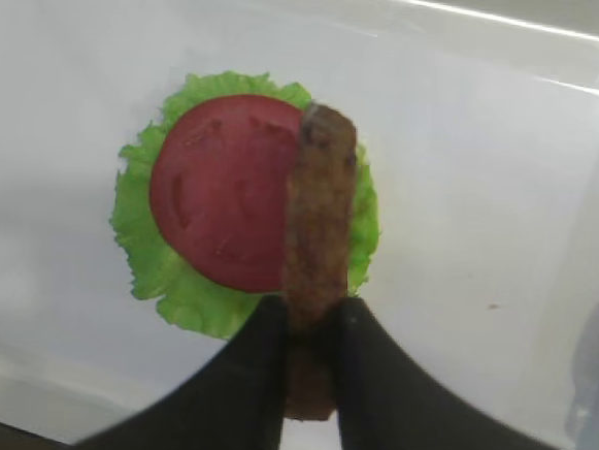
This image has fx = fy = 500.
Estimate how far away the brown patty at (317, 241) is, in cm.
12.0
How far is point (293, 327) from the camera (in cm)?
11.4
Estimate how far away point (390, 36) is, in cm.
22.5
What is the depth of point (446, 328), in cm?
23.8
